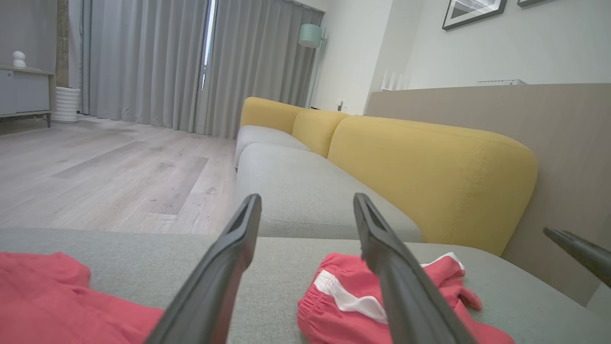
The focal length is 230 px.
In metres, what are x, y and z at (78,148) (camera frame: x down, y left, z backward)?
(-0.250, 1.685, -1.667)

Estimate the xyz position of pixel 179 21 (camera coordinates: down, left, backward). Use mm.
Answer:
(-2016, 1576, -2837)

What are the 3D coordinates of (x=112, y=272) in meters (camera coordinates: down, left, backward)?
(0.104, 0.224, -0.263)

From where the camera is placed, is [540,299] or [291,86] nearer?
[540,299]

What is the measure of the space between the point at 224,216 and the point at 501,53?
5.473 feet

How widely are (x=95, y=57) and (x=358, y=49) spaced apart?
10.141ft

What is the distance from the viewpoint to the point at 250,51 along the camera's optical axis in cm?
315.5

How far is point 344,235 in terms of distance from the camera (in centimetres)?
63.2

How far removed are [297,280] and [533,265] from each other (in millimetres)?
870

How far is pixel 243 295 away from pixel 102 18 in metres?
3.891

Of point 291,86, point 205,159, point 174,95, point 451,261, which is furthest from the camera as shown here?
point 291,86

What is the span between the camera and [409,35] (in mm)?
1772

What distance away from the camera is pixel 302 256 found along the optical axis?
1.234 ft

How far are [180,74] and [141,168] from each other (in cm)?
203.4

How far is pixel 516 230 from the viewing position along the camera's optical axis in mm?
783

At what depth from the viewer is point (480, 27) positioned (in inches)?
50.46

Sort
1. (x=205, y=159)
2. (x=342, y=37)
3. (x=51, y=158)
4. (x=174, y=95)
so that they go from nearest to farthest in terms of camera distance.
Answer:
(x=51, y=158), (x=205, y=159), (x=342, y=37), (x=174, y=95)

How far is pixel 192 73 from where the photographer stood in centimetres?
305.6

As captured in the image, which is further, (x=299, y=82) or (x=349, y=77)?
(x=299, y=82)

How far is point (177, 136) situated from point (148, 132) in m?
0.302

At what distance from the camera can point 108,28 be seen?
2654 mm

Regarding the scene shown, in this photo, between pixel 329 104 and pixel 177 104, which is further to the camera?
pixel 177 104

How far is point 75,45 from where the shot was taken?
2.532 m
